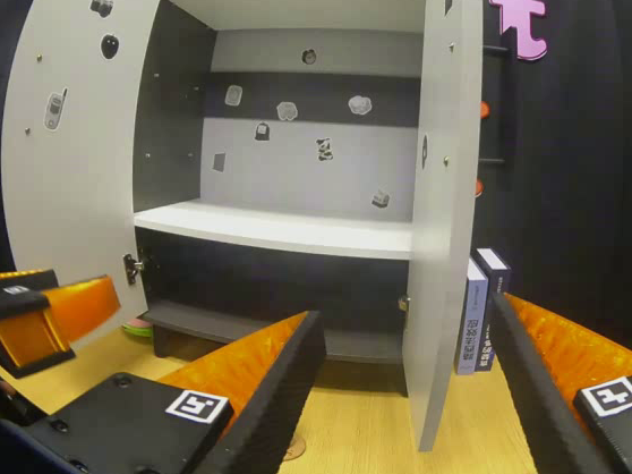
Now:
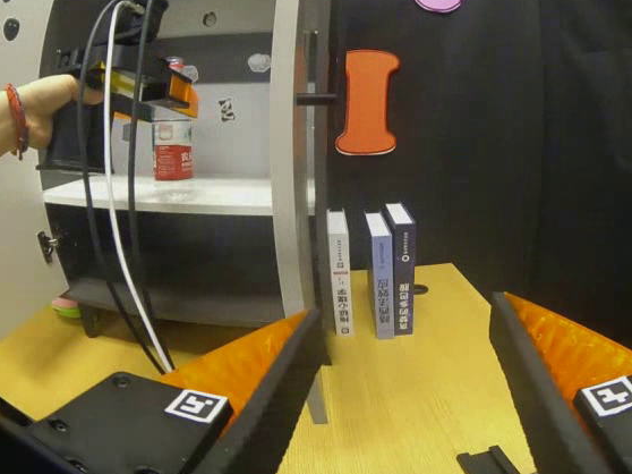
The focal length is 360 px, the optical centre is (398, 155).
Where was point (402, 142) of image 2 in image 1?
[491, 186]
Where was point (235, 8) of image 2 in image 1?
[334, 47]
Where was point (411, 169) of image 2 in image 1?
[501, 215]
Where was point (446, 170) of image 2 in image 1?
[530, 215]
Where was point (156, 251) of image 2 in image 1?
[242, 281]
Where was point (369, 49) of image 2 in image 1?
hidden
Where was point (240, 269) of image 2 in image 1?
[328, 304]
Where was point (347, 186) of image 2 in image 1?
hidden
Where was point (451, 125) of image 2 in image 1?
[537, 171]
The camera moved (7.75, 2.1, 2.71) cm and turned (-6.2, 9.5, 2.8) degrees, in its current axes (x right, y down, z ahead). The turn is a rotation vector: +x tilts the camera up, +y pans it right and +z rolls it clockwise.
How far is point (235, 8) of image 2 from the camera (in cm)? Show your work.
In image 1: (334, 47)
Lens distortion: too large to triangulate
Estimated depth ≈ 66.6 cm
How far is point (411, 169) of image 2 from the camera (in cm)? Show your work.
In image 1: (501, 215)
Lens distortion: too large to triangulate
Estimated depth ≈ 92.5 cm
